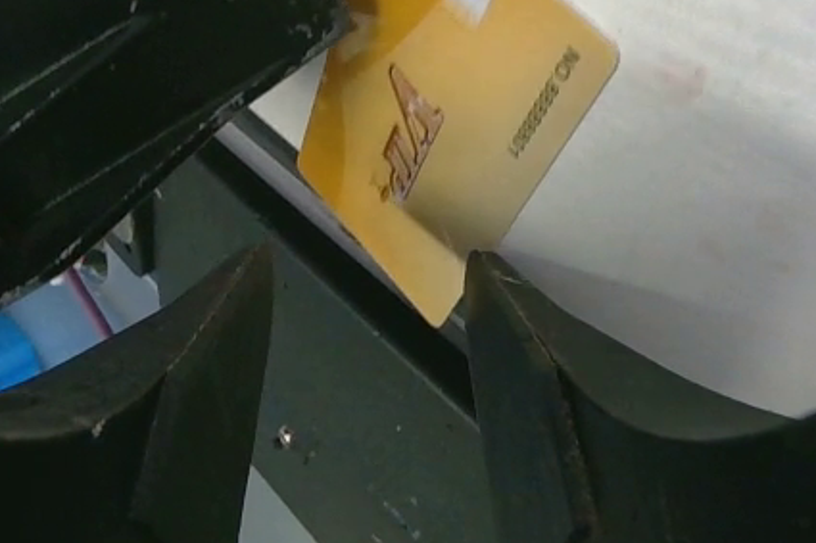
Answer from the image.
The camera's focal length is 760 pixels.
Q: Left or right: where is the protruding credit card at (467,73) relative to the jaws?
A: Right, I think.
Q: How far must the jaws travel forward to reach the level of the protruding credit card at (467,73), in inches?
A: About 0.7 in, forward only.
